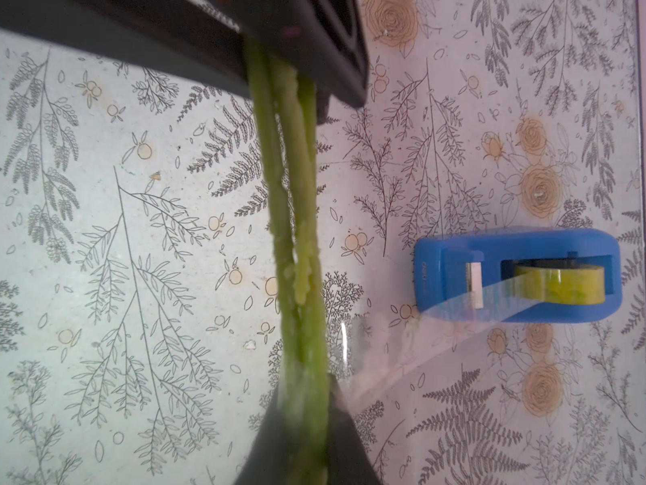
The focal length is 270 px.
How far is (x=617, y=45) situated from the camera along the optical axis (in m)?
0.25

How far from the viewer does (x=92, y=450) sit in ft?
0.49

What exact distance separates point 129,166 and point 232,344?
0.387 feet

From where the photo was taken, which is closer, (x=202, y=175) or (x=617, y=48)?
(x=202, y=175)

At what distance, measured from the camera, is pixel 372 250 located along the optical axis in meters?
0.19

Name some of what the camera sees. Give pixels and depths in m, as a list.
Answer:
- dispenser (441, 273): 0.176 m

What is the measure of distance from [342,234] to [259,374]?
4.00 inches

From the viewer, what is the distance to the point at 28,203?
14.2 cm

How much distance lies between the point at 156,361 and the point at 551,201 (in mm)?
312

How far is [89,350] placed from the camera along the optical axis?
0.15 meters

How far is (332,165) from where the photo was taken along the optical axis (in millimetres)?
185

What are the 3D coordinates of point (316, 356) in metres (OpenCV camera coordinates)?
(-0.002, 0.029, 0.074)

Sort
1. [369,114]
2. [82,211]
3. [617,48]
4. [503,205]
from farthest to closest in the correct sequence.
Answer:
[617,48] → [503,205] → [369,114] → [82,211]

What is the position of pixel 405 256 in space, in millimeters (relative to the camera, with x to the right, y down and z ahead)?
(58, 9, 199)

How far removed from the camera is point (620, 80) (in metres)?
0.25

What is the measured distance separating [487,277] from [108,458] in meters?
0.25

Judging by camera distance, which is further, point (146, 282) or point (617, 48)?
point (617, 48)

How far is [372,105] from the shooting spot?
0.19 m
